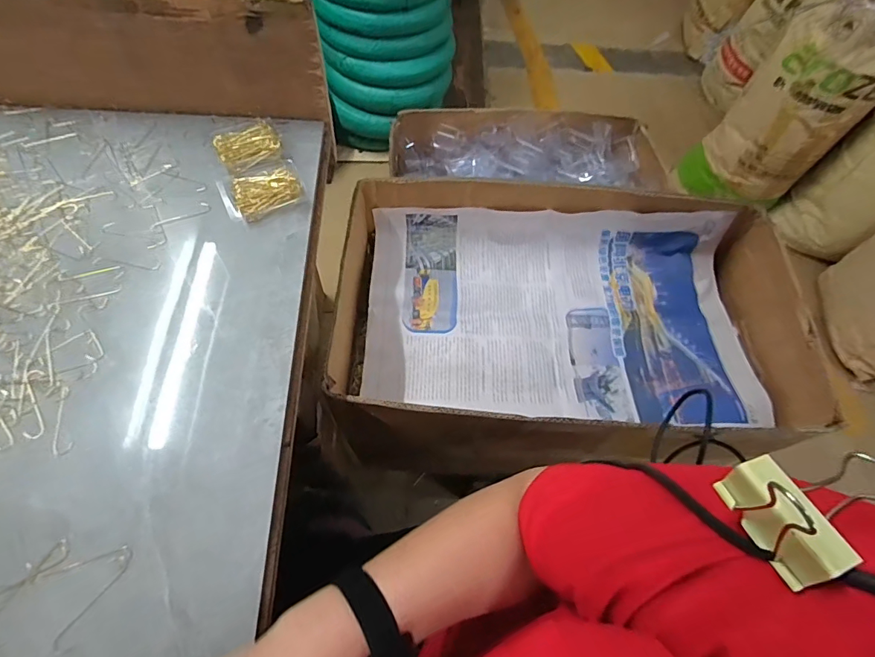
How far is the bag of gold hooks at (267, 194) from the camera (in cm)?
50.1
